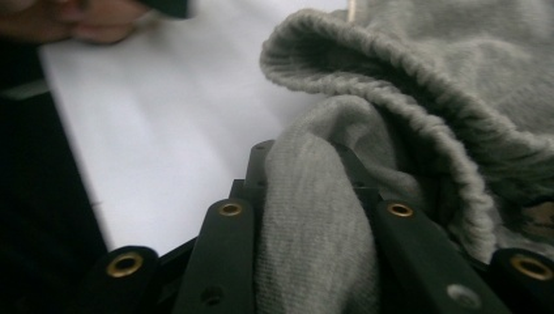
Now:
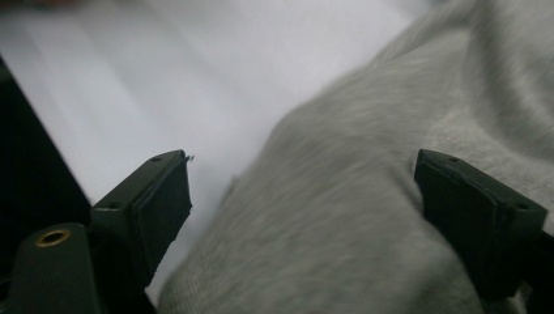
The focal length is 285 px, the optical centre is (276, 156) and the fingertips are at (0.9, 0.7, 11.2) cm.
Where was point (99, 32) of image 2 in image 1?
[131, 66]
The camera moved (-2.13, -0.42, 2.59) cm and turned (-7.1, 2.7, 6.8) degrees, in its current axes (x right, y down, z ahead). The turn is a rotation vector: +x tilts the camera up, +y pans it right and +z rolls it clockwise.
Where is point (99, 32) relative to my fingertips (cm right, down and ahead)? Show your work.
Match in image 1: (131, 66)
Lens distortion: small, but the point shifts too little to triangulate reliably
Depth: about 16.1 cm
Right of the camera = (x - centre x) * depth / focal length = (99 - 276) * 16.1 / 285 = -10.0 cm
Down from the camera = (y - centre y) * depth / focal length = (32 - 156) * 16.1 / 285 = -7.0 cm
Offset = (right, down, depth) - fingertips = (-10.0, -7.0, 16.1) - (0.9, 0.7, 11.2) = (-10.9, -7.7, 4.9) cm
Would closing now pinch that exact spot? no
